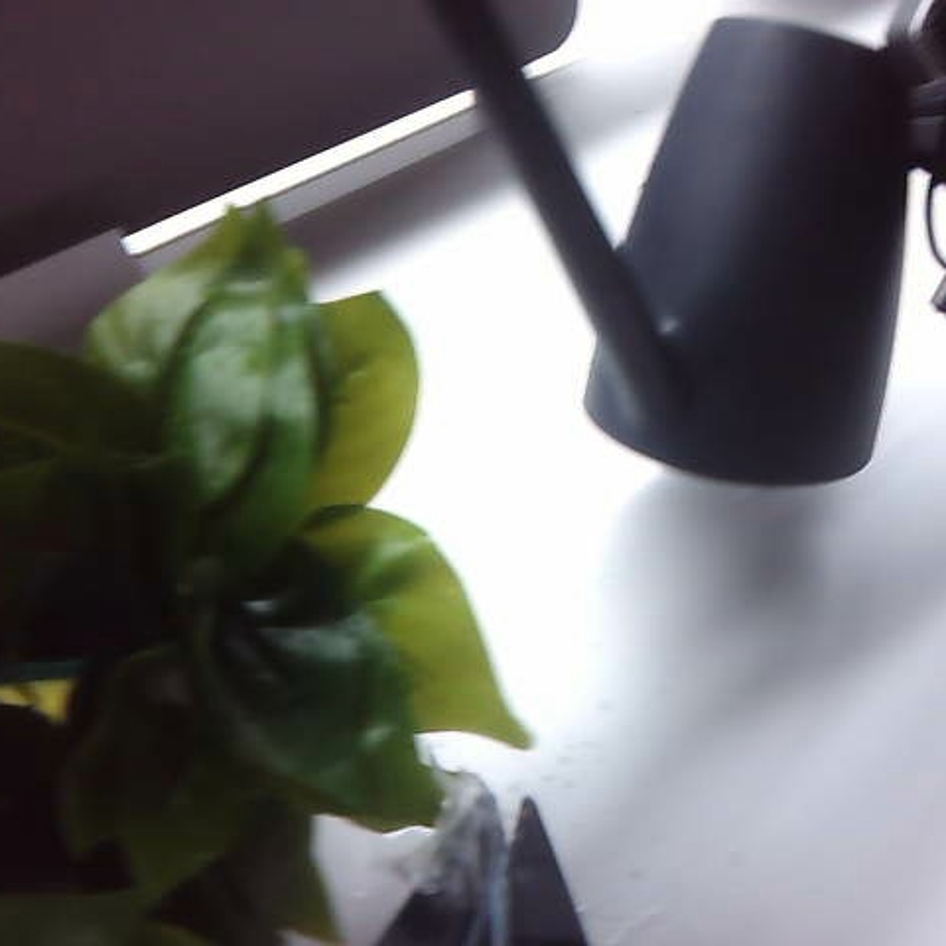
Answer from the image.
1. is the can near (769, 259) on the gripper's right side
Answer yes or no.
yes
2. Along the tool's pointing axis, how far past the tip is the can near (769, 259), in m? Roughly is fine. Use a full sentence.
The forward offset of the can near (769, 259) from the gripper's fingertips along the gripper's pointing direction is 0.29 meters.
